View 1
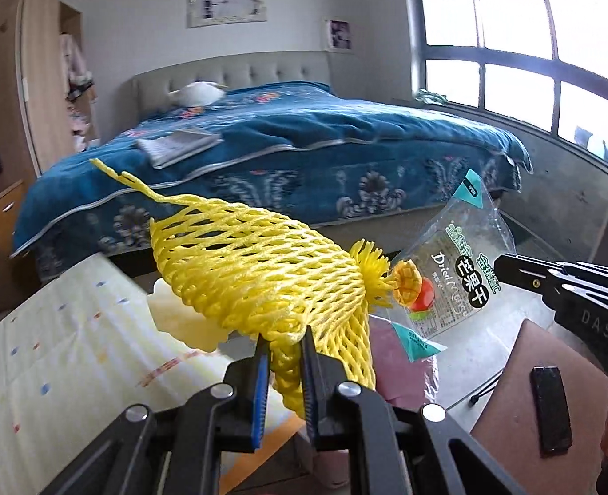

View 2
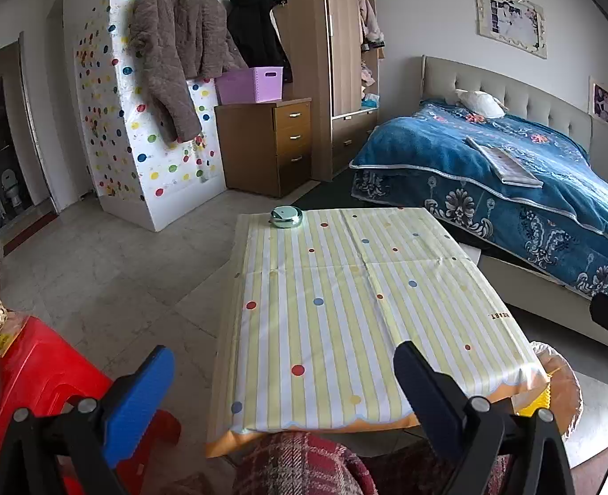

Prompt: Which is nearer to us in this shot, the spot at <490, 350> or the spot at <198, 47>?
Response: the spot at <490, 350>

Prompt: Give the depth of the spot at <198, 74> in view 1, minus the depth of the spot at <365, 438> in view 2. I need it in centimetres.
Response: 131.2 centimeters

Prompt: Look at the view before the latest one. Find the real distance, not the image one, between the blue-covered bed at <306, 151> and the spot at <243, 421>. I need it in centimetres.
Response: 57.7 centimeters

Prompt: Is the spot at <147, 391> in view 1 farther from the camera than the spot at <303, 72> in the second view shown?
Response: no

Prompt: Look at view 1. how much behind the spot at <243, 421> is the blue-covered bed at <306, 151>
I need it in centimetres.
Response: 51.6 centimeters

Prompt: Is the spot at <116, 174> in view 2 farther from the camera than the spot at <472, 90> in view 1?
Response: no

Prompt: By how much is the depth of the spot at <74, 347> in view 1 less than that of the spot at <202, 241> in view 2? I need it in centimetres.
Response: 106.0 centimeters

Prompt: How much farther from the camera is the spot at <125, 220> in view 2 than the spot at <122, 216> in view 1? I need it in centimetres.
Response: 104.3 centimeters

